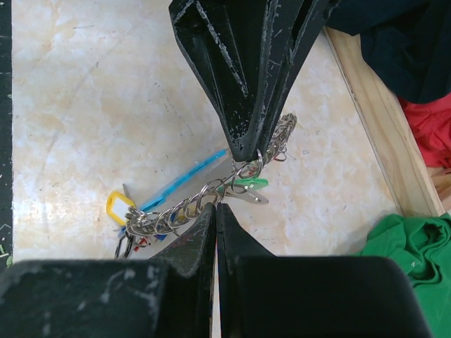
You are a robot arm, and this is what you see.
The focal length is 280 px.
left or right of the gripper, the green cloth at (416, 242)? Tell me briefly.
Answer: The green cloth at (416, 242)? right.
Does the yellow-tagged key at (118, 203) appear on the right-hand side relative to the gripper? Answer yes or no.
Answer: No
Compute the depth of the green cloth at (416, 242) in camera coordinates. Tell me briefly.
Answer: That's 349 mm.
